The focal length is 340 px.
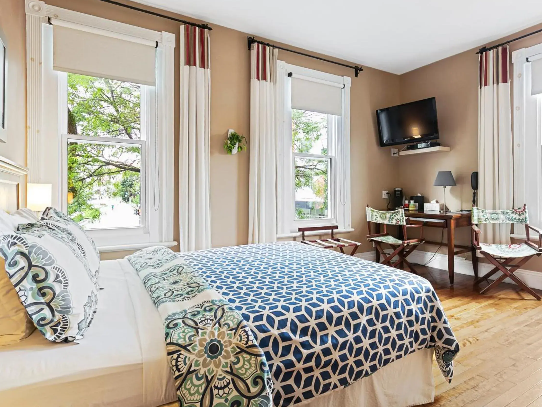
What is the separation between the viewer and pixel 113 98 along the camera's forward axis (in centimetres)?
322

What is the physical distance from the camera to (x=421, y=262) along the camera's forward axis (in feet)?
15.4

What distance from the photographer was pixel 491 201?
371 centimetres

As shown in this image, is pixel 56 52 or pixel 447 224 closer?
pixel 56 52

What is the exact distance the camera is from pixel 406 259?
4.42 m

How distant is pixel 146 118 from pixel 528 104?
3.99 meters

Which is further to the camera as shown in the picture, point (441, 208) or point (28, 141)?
point (441, 208)

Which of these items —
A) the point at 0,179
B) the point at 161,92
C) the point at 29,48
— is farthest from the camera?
the point at 161,92

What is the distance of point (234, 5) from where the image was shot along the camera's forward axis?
3218 mm

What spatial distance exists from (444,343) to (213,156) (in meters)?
2.74

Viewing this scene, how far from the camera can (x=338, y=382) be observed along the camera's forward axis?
132 cm

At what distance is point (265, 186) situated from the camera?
3804mm

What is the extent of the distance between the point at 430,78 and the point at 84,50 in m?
4.10

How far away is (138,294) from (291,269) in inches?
29.8

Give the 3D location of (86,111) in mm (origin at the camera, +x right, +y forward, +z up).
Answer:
(-1651, 3122, 824)

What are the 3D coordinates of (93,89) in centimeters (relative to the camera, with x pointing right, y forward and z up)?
(-160, 314, 103)

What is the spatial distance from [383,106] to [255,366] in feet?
15.2

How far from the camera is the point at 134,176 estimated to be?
3.31m

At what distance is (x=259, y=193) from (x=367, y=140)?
1942mm

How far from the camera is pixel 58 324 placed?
3.44ft

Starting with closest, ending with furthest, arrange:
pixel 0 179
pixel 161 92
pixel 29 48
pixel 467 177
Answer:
pixel 0 179 → pixel 29 48 → pixel 161 92 → pixel 467 177

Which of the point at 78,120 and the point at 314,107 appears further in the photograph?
the point at 314,107

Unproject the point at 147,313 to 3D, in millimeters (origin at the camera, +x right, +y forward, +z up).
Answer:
(-454, 1295, -408)
